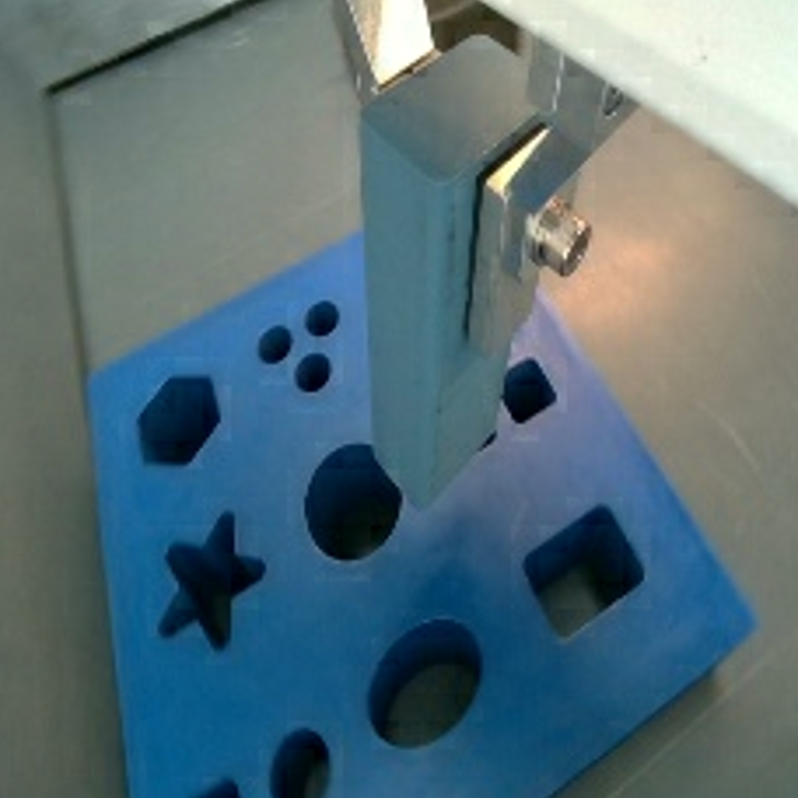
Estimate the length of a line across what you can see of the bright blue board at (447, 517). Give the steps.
Physical size ≈ 22.7 cm
Edge pixels: (123, 700), (623, 419)
Size in pixels = √((623 - 123)² + (700 - 419)²) = 574 px
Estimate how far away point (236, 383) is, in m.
0.277
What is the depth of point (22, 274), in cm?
35.8
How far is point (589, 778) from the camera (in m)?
0.231
